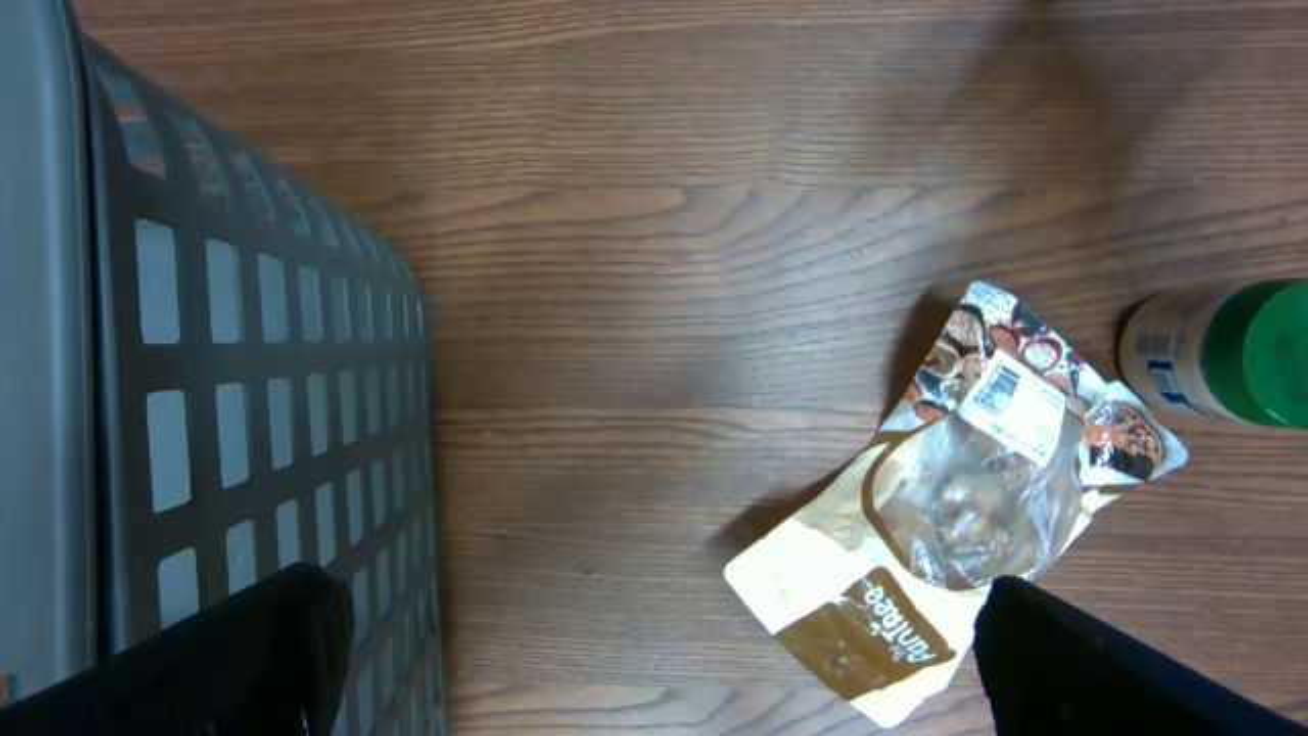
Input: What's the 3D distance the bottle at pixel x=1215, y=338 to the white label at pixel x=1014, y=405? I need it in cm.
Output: 8.6
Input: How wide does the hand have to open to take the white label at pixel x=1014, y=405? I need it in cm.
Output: 4.8
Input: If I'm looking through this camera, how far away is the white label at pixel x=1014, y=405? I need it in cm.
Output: 31.8
